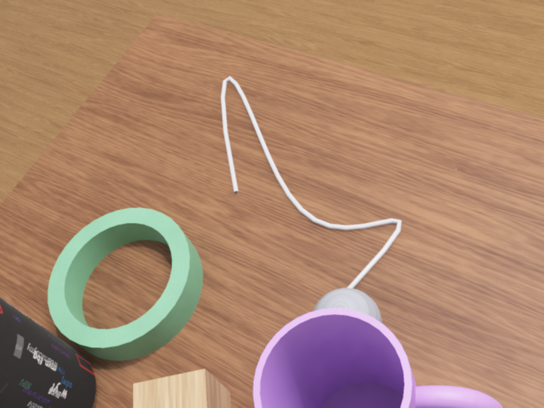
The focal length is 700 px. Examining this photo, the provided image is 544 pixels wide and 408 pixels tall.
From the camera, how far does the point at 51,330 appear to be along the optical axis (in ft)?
1.543

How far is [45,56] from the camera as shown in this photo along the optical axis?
212.8 cm

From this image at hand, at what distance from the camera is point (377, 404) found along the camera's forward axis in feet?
1.250

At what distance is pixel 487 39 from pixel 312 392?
1.501 m

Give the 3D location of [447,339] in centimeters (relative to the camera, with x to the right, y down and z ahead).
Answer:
(9.9, 7.7, 39.3)

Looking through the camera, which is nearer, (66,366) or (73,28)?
(66,366)

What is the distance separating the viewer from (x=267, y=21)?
6.363 ft

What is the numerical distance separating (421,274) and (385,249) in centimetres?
2.7

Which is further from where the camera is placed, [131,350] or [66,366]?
[131,350]

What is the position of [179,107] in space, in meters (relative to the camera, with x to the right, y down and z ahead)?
(-0.073, -0.076, 0.548)

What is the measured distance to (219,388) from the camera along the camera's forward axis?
395 millimetres

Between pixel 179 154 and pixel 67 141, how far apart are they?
10.5 centimetres

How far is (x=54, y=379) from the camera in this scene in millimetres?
389

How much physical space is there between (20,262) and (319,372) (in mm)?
261

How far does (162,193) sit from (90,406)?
15.9cm

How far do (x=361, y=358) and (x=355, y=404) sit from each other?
0.044 m

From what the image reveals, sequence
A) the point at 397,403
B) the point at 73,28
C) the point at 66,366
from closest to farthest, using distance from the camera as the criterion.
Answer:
the point at 397,403
the point at 66,366
the point at 73,28

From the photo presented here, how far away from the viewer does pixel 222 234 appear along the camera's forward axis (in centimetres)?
47.3

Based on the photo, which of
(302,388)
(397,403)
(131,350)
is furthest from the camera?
(131,350)

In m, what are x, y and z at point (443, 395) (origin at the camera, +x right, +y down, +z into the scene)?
(0.071, 0.080, 0.290)

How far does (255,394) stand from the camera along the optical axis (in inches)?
11.78

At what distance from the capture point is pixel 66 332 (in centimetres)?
43.7

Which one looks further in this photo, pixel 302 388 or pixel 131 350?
pixel 131 350
